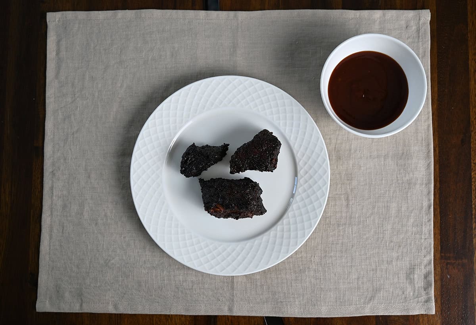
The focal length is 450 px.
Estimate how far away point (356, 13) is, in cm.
59.0
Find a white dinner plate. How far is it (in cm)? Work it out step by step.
Location: (235, 128)
Endpoints: (204, 80), (254, 271)
Size in the image = sqrt((254 - 204)^2 + (271 - 80)^2) = 197 px
True size ≈ 24.5 cm
Distance from the camera = focal length * true size / size in the image = 450 * 24.5 / 197 = 56.0 cm
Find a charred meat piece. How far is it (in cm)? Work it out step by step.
Location: (231, 198)
Endpoints: (202, 193), (262, 202)
Size in the image = sqrt((262 - 202)^2 + (202 - 193)^2) = 61 px
True size ≈ 7.3 cm
Distance from the camera = focal length * true size / size in the image = 450 * 7.3 / 61 = 53.9 cm
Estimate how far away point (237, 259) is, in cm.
55.7
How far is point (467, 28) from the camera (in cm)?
60.1
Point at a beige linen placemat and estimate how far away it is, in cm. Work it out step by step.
Location: (173, 59)
Endpoints: (45, 130), (430, 213)
Size in the image = sqrt((430 - 45)^2 + (213 - 130)^2) = 394 px
True size ≈ 50.9 cm
Distance from the camera = focal length * true size / size in the image = 450 * 50.9 / 394 = 58.1 cm
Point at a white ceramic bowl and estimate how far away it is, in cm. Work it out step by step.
Location: (400, 59)
Endpoints: (338, 45), (419, 111)
Size in the image = sqrt((419 - 338)^2 + (111 - 45)^2) = 104 px
True size ≈ 12.3 cm
Distance from the camera = focal length * true size / size in the image = 450 * 12.3 / 104 = 53.2 cm
